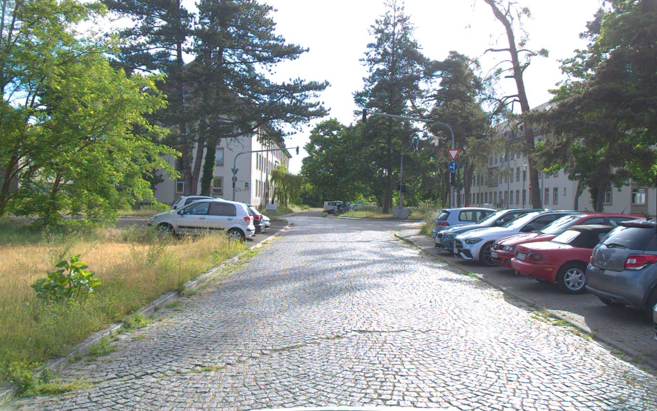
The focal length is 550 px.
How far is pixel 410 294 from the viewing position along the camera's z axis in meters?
9.80

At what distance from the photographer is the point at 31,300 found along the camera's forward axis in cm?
657

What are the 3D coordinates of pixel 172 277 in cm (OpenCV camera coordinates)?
(-299, 133, 1023)

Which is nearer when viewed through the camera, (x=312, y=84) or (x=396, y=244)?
(x=396, y=244)

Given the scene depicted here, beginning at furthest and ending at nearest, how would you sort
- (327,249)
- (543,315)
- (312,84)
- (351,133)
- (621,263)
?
(351,133) → (312,84) → (327,249) → (543,315) → (621,263)

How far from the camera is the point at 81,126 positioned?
56.6 feet

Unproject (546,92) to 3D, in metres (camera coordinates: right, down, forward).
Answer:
(18.10, -8.89, 46.98)

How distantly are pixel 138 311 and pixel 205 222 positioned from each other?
1210 centimetres

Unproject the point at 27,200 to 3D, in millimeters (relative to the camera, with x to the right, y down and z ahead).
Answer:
(-9834, -49, 17748)

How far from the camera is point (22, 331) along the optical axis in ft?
18.8

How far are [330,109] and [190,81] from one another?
969cm

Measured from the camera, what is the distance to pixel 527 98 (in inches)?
1502

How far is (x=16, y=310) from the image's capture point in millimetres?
6074

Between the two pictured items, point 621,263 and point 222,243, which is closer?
point 621,263

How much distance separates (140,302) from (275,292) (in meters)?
2.53

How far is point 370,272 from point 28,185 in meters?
12.2

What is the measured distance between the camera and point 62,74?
15921 mm

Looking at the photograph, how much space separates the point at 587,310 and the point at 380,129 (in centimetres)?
5579

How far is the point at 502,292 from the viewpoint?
1098 centimetres

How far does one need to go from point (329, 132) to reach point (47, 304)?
234 feet

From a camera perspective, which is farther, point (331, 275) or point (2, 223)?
point (2, 223)

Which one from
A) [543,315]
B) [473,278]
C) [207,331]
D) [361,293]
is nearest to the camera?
[207,331]

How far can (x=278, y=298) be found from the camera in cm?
917
